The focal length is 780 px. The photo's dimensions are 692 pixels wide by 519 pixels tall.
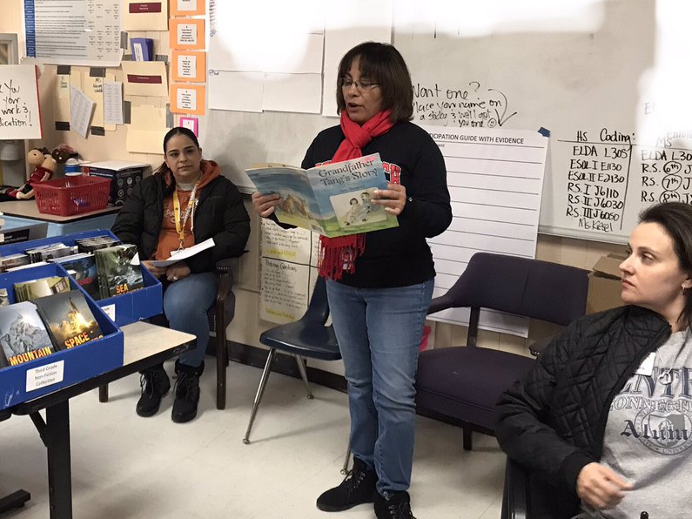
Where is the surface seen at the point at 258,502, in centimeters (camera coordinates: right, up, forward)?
(-31, -86, 278)

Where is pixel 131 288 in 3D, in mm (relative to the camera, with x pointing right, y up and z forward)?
(-636, -86, 2278)

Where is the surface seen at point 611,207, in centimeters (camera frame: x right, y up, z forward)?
(98, 19, 297)

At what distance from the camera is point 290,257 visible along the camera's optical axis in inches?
149

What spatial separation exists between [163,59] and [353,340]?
2103mm

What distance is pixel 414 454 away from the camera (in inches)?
127

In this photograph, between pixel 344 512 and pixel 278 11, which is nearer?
pixel 344 512

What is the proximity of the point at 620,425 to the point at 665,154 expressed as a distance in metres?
1.50

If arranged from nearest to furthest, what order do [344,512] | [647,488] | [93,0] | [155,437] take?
1. [647,488]
2. [344,512]
3. [155,437]
4. [93,0]

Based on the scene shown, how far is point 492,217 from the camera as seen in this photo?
10.5 feet

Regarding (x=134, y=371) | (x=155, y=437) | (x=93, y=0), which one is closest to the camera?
(x=134, y=371)

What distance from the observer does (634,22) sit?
9.29 feet

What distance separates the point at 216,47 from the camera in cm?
376

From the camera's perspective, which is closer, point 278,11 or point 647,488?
point 647,488

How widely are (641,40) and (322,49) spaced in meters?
1.32

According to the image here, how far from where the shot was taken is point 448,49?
10.4ft

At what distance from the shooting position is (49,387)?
1.87 meters

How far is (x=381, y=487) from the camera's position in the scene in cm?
263

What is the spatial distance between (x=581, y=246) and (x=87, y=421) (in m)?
2.18

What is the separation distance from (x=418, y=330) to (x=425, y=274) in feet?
0.61

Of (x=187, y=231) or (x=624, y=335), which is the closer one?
(x=624, y=335)

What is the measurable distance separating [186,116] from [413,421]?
2.13 m

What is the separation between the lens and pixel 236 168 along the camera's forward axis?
385 cm
